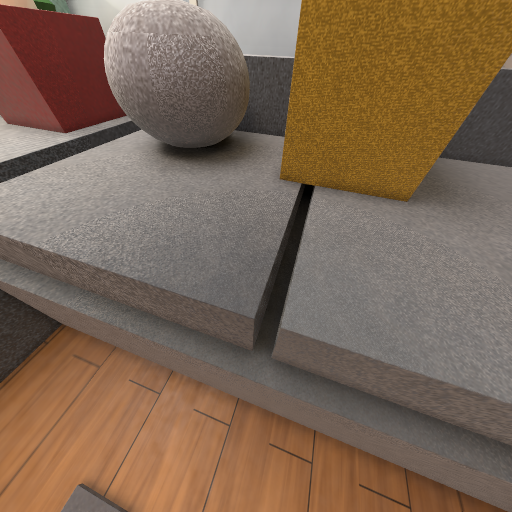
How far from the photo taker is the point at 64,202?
471mm

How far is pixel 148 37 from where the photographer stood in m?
0.441

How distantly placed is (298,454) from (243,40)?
1.798m

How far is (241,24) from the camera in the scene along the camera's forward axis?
94.1 cm

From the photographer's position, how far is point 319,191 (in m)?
0.544

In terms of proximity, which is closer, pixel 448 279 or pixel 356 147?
pixel 448 279

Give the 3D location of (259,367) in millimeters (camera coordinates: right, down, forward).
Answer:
(7, 224, 381)

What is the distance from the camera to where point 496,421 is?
0.267 meters

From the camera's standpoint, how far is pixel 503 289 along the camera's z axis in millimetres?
332

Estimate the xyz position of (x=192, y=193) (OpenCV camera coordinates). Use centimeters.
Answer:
(-17.3, -17.0, 51.7)

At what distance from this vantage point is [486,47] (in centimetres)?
31.6

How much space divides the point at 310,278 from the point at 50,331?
1.140 metres

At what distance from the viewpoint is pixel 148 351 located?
564 millimetres

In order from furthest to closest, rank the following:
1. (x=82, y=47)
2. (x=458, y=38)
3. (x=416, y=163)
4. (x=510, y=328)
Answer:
(x=82, y=47)
(x=416, y=163)
(x=458, y=38)
(x=510, y=328)

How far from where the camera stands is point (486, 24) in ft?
0.989

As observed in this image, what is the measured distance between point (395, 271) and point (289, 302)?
0.217m

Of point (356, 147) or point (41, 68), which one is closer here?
point (356, 147)

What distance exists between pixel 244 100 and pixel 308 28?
290mm

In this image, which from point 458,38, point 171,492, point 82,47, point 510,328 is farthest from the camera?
point 82,47

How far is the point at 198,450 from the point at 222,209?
0.757 meters

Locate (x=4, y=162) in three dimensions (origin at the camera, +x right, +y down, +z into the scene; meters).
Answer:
(-0.820, -0.305, 0.618)

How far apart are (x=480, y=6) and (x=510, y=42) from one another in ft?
0.253

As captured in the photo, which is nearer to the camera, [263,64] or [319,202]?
[319,202]
